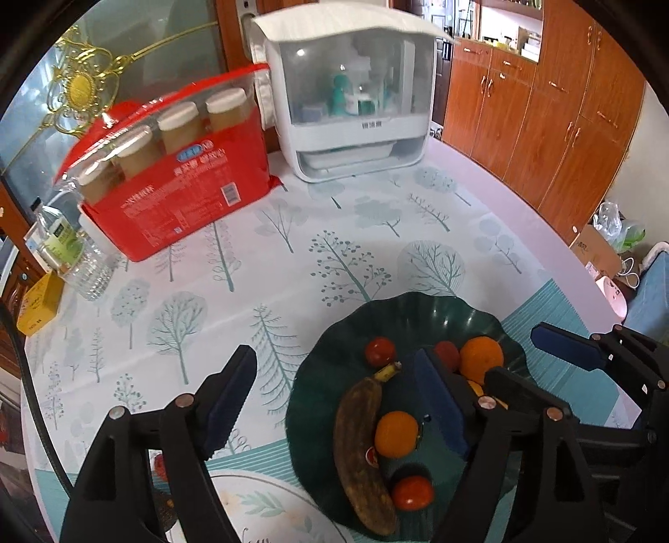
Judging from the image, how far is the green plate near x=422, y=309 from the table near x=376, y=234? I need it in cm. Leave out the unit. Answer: 13.1
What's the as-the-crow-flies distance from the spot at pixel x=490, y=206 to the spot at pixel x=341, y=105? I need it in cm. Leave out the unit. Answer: 29.2
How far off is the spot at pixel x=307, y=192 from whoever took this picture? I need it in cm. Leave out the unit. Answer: 39.7
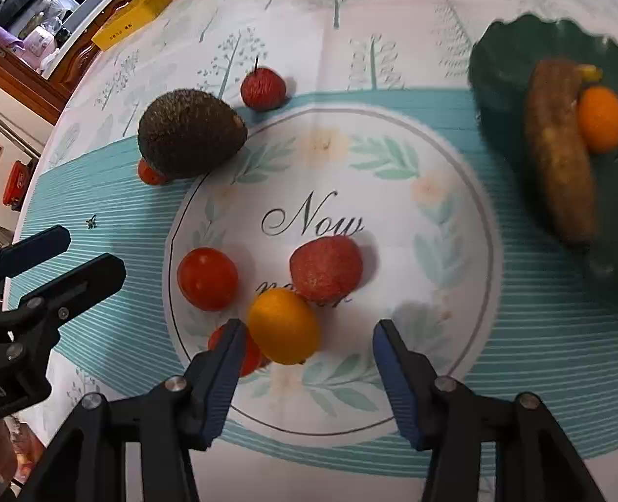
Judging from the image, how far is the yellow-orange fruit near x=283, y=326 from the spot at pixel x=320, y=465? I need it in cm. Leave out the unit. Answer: 8.1
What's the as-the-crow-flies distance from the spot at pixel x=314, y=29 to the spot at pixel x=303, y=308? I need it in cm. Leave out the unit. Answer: 24.2
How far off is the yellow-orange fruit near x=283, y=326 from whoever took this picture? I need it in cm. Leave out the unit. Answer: 12.5
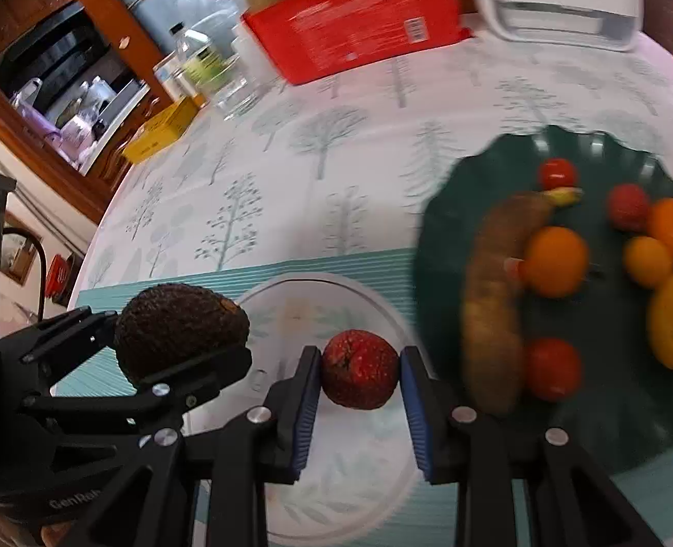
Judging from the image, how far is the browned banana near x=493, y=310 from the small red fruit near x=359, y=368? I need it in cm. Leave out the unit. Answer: 7.7
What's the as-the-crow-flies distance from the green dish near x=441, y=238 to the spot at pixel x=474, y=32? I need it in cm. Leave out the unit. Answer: 40.4
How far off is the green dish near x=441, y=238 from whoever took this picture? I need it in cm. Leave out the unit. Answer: 19.0
